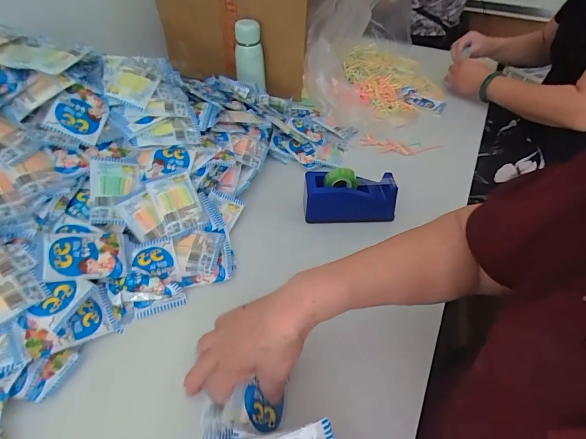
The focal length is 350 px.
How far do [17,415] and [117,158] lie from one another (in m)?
0.341

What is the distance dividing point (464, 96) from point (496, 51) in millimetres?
245

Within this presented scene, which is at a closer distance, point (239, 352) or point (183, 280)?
point (239, 352)

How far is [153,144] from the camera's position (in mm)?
537

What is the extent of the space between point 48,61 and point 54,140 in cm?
10.4

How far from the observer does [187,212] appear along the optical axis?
20.61 inches

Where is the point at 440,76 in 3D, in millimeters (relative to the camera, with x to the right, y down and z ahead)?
(477, -465, 1121)

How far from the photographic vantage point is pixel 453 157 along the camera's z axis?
74.1 cm

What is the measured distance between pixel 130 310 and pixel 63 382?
10.0 centimetres

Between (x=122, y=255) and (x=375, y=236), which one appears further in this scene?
(x=375, y=236)

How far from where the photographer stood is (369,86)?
0.868 meters

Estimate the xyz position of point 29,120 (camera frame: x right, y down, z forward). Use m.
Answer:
(-0.381, -0.143, 0.500)

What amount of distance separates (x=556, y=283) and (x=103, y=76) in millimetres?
628

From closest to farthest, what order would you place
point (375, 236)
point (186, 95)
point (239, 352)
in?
point (239, 352) < point (186, 95) < point (375, 236)

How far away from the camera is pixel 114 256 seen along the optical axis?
46.4 centimetres

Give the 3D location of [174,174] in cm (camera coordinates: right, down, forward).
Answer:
(-18.7, -7.1, 54.5)

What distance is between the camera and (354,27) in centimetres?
77.5

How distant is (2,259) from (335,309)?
388 millimetres

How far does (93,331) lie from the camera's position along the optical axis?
1.376 feet

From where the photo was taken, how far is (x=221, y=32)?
803 mm

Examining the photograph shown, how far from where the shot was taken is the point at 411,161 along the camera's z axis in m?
0.727

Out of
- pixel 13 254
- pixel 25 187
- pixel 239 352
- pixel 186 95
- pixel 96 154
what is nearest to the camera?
pixel 239 352

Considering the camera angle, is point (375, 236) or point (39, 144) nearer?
point (39, 144)
